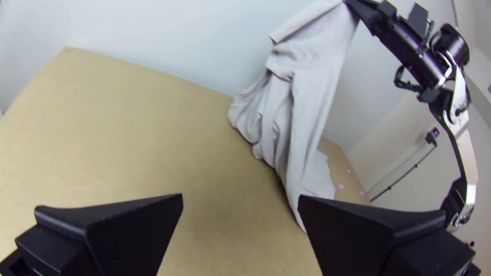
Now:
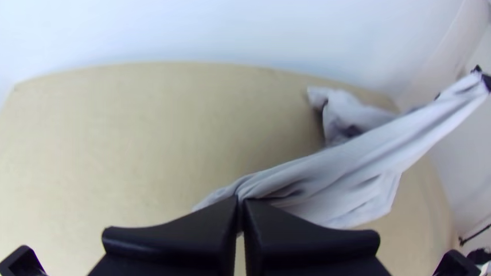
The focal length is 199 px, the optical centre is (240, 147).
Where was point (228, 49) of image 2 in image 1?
[224, 85]
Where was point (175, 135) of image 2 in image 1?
[188, 122]
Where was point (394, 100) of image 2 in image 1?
[346, 152]
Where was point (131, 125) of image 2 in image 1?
[163, 109]
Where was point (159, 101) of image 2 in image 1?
[180, 102]
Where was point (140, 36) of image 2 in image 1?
[174, 57]
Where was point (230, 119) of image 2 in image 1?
[219, 124]
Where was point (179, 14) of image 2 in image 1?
[203, 53]
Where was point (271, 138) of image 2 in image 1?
[240, 141]
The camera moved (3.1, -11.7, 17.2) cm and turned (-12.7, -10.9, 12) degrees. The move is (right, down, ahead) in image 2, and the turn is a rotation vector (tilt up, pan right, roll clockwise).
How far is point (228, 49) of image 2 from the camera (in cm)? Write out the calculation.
Match in image 1: (224, 85)
Lens distortion: too large to triangulate
Depth ≈ 37.6 cm
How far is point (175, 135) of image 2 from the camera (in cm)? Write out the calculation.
Match in image 1: (188, 122)
Lens distortion: small
Corrected for the turn = (188, 122) rotated by (12.7, 10.9, -12) degrees = (217, 85)
Disparity in y = 85 - 135 = -50 px
Pixels from centre = 85 - 147 = -62 px
Depth = (focal length · move down - pixels from centre · move ahead) / disparity = (199 · (-11.7) - (-62) · 17.2) / (-50) = (-2328.3 - (-1066.4)) / (-50) = -1261.9 / (-50) = 25.2 cm
